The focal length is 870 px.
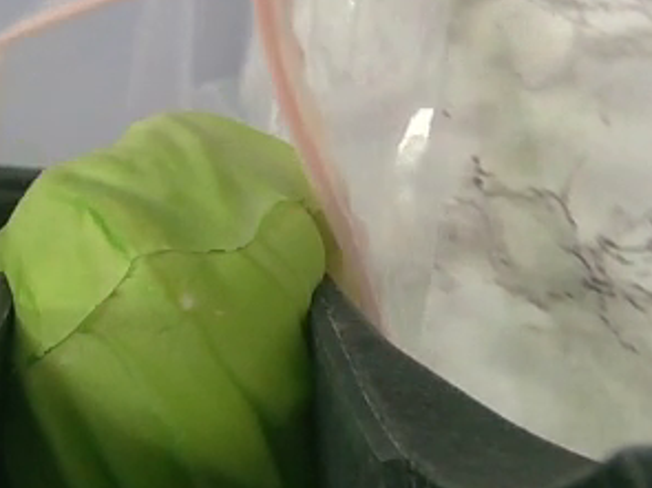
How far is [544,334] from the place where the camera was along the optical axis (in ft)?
1.107

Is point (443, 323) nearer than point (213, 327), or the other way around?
point (213, 327)

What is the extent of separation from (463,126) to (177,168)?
0.276 metres

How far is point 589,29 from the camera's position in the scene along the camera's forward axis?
344 millimetres

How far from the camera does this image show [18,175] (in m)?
0.188

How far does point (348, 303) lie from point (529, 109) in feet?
0.836

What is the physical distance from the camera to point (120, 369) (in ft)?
0.361

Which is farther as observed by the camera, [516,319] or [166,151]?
[516,319]

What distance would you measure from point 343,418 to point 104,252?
0.041m

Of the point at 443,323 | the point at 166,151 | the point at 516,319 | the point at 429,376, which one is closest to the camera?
the point at 429,376

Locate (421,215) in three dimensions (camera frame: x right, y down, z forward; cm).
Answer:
(4.2, -1.4, 40.5)

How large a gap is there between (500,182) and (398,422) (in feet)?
0.959

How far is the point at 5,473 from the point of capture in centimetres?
11.1

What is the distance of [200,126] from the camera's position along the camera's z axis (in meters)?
0.144

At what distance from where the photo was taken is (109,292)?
0.113 m

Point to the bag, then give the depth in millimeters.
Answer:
(403, 69), 417 millimeters

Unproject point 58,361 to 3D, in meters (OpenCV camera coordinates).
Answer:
(-0.035, 0.015, 0.111)

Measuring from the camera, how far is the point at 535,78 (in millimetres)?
362
